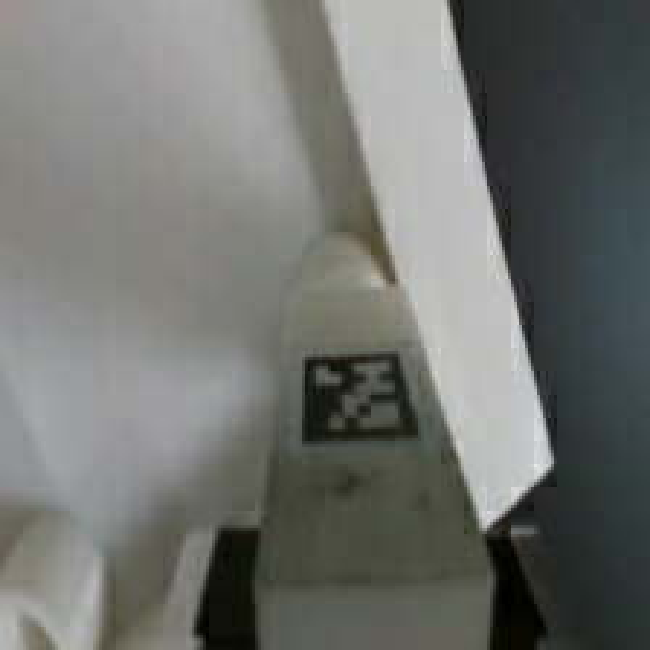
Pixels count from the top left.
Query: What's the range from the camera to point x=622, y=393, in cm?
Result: 16.5cm, roughly.
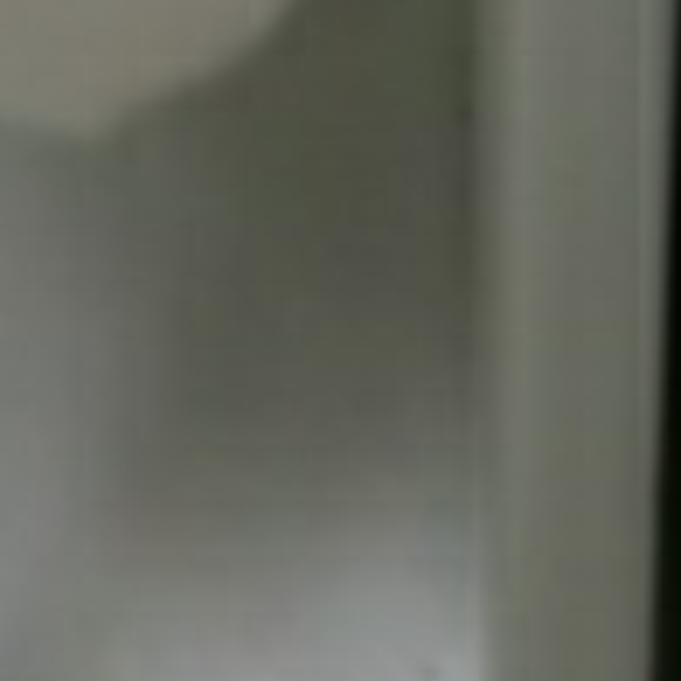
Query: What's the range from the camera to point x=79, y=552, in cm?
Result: 9.0cm, roughly.
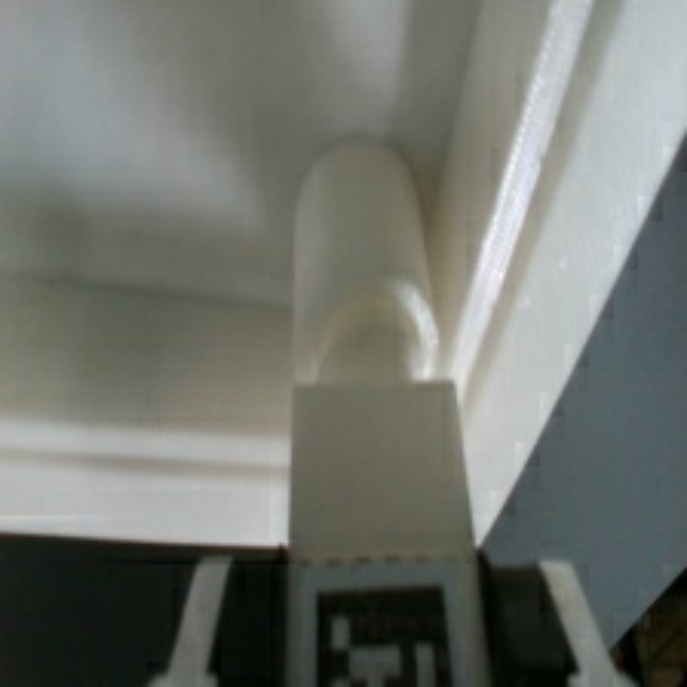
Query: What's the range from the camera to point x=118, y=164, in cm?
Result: 11.6cm, roughly.
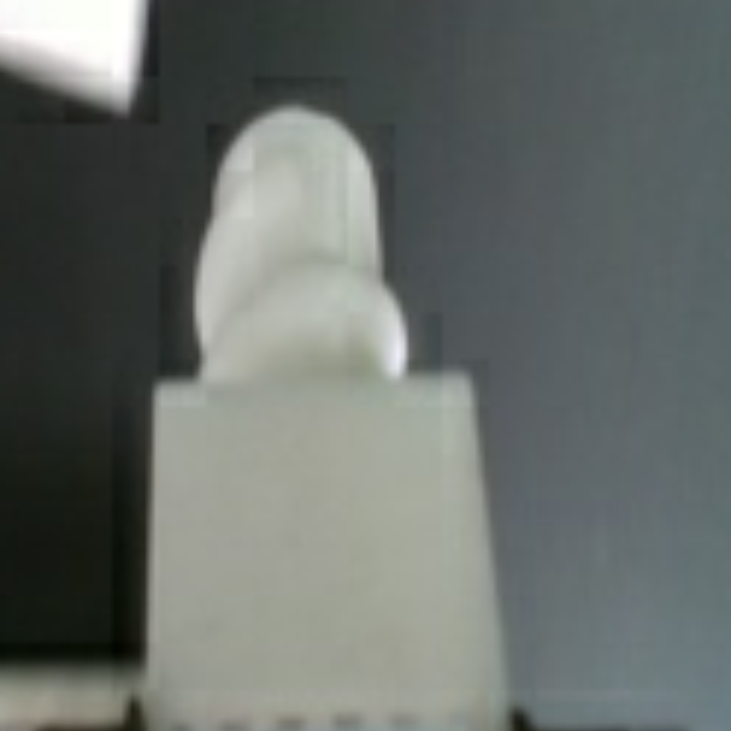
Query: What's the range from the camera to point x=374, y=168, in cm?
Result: 18.8cm, roughly.
